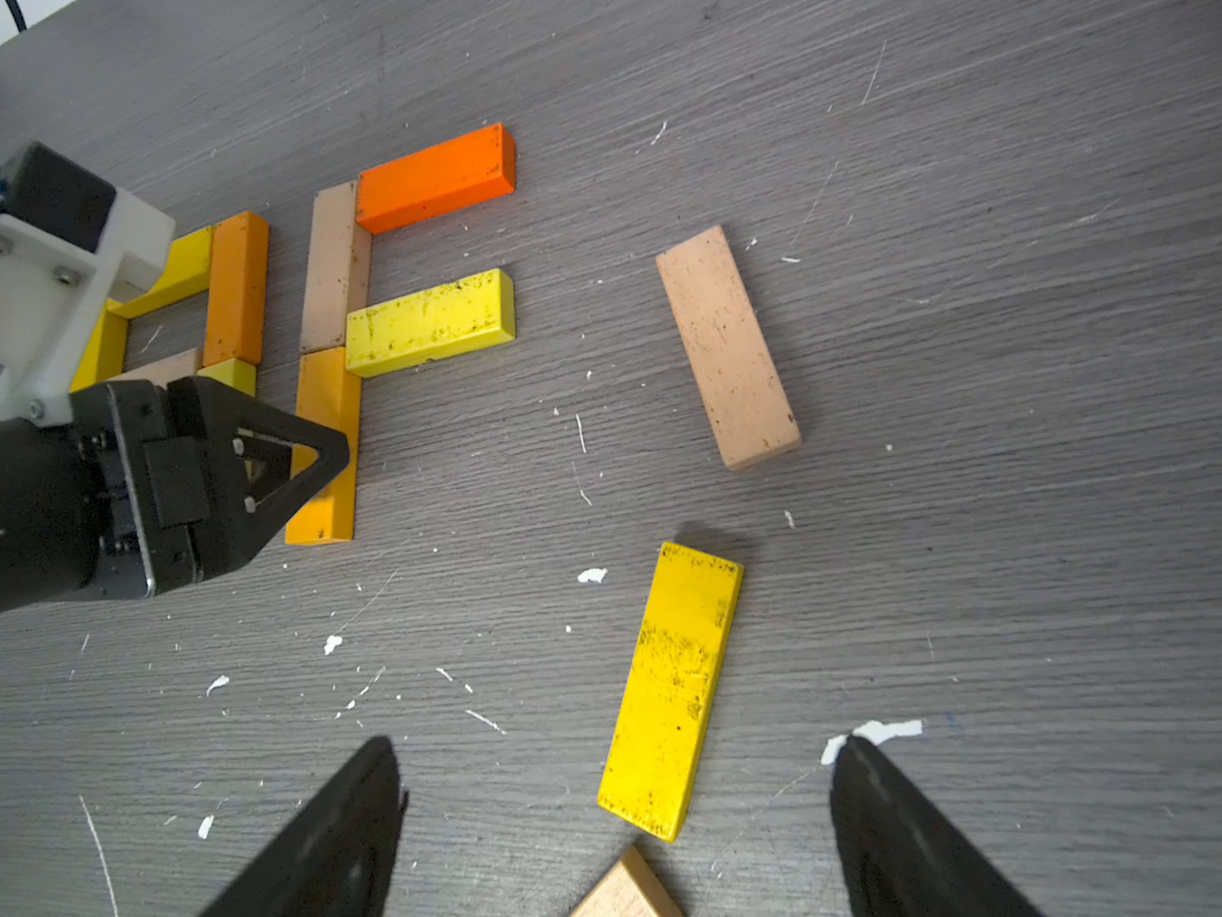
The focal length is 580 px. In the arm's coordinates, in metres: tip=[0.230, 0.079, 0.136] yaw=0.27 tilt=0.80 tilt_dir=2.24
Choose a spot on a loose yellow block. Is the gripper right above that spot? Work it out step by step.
Loose yellow block: pixel (670, 692)
Going straight down, the gripper lands at: (766, 674)
Offset right in the image ≈ -0.032 m
Offset up in the image ≈ -0.006 m
Image right, in the arm's axes = (cos(yaw), sin(yaw)) = (cos(0.27), sin(0.27)) = (0.964, 0.267)
Image up, in the arm's axes = (-sin(yaw), cos(yaw)) = (-0.267, 0.964)
Move = offset right × image right + offset up × image up = -0.032 × (0.964, 0.267) + (-0.006) × (-0.267, 0.964) = (-0.029, -0.014) m
Target = tip + move = (0.230, 0.079) + (-0.029, -0.014) = (0.201, 0.065) m
Length of the move = √((-0.029)² + (-0.014)²) = 0.032 m
Lined up (within 0.02 m)? 0.032 ≥ 0.02, so no
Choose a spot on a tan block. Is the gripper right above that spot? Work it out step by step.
Tan block: pixel (729, 347)
Going straight down, the gripper lands at: (766, 674)
Offset right in the image ≈ -0.005 m
Offset up in the image ≈ 0.112 m
Image right, in the arm's axes = (cos(yaw), sin(yaw)) = (cos(0.27), sin(0.27)) = (0.964, 0.267)
Image up, in the arm's axes = (-sin(yaw), cos(yaw)) = (-0.267, 0.964)
Move = offset right × image right + offset up × image up = -0.005 × (0.964, 0.267) + 0.112 × (-0.267, 0.964) = (-0.035, 0.107) m
Target = tip + move = (0.230, 0.079) + (-0.035, 0.107) = (0.195, 0.186) m
Length of the move = √((-0.035)² + 0.107²) = 0.113 m
Lined up (within 0.02 m)? 0.113 ≥ 0.02, so no
